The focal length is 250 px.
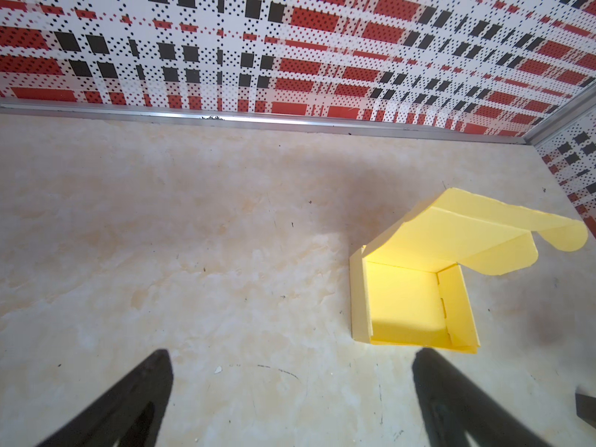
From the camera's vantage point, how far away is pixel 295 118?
1.553 ft

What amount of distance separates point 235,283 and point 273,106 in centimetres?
31.0

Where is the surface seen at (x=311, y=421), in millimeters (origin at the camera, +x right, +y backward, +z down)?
(14, -270, 196)

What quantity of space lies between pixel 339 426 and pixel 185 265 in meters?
0.240

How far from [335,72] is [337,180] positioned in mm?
177

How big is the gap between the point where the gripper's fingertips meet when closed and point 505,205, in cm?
22.0

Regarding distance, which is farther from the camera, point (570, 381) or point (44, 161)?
point (570, 381)

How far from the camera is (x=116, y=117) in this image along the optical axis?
355mm

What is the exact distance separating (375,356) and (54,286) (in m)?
0.362

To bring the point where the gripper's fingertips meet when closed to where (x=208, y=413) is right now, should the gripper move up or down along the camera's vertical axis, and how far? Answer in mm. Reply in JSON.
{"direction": "down", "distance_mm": 124}

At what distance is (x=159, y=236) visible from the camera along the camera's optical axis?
11.89 inches

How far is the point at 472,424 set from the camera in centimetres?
6.7

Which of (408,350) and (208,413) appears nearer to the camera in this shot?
(208,413)

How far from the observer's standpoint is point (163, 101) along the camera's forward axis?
39.9 cm

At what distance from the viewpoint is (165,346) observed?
26.0 centimetres

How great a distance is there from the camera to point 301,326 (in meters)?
0.307

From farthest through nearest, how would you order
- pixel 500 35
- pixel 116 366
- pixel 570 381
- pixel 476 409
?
pixel 500 35
pixel 570 381
pixel 116 366
pixel 476 409

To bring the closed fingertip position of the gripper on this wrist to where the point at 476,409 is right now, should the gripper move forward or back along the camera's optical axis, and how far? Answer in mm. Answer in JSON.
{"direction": "back", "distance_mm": 29}

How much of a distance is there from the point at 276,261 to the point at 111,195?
218mm

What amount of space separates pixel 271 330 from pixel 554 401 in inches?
16.25

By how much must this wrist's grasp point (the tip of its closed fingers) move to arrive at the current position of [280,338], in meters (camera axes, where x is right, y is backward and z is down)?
(-0.018, -0.199, 0.075)

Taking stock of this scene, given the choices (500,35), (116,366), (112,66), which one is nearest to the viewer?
(116,366)

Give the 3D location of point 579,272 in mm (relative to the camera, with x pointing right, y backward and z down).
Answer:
(538, -492, 88)

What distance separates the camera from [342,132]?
0.488 meters

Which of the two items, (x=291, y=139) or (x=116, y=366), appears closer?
(x=116, y=366)

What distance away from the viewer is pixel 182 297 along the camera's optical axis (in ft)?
0.925

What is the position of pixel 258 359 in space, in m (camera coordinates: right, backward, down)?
(-0.044, -0.279, 0.140)
